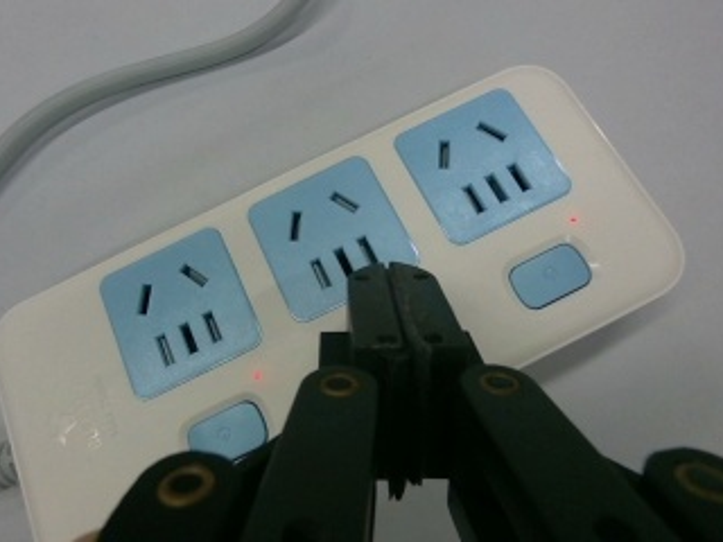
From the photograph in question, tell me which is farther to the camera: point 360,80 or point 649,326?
point 360,80

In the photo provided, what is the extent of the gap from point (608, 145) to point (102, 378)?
140mm

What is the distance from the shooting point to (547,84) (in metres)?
0.132

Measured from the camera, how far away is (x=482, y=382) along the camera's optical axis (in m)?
0.071

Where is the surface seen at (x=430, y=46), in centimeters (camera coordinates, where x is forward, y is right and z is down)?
(17.3, 2.4, -7.9)

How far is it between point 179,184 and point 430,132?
0.288 ft

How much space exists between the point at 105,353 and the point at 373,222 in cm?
7.4

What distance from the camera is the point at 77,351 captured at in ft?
0.395

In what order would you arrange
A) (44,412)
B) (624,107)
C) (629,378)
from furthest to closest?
(624,107) > (629,378) > (44,412)

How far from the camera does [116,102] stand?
0.176 meters

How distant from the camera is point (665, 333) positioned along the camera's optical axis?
0.464 feet

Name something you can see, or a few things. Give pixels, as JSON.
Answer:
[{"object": "white power strip", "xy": [344, 281]}]

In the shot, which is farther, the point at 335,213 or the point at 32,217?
the point at 32,217

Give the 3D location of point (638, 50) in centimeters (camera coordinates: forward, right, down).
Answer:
(16.7, 9.4, -7.5)

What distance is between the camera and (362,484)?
0.171 ft

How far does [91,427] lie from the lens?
115mm

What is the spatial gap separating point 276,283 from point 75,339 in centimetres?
5.3

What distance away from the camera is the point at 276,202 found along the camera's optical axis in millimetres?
127
